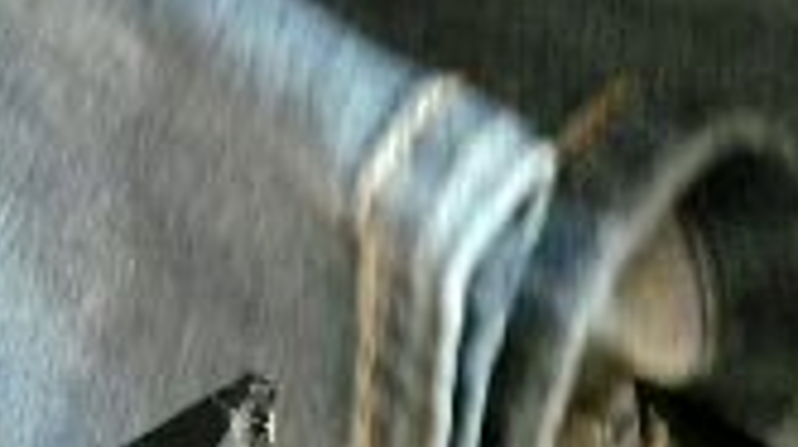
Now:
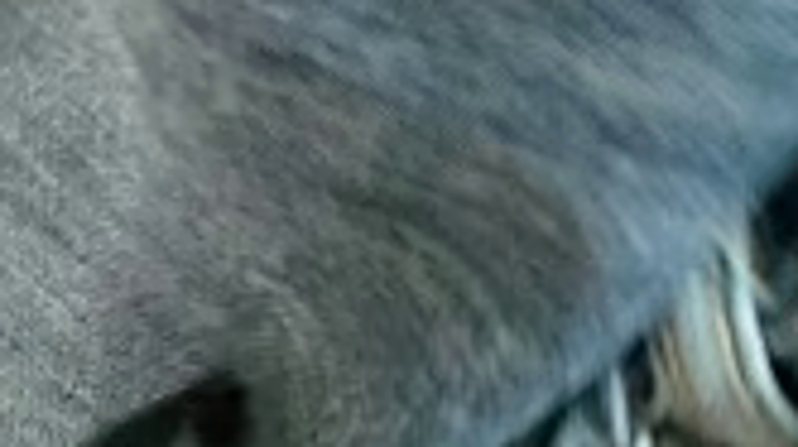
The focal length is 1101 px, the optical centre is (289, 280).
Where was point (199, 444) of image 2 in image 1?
on the gripper
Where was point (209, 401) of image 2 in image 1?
on the gripper
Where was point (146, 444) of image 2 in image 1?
on the gripper
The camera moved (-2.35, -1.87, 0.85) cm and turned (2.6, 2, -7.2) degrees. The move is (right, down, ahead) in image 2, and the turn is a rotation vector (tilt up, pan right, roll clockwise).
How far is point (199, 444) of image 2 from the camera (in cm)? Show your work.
In image 1: it moves with the camera, so can't triangulate
Depth by eye ≈ 14.6 cm
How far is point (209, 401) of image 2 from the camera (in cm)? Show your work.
In image 1: it moves with the camera, so can't triangulate
Depth by eye ≈ 15.5 cm
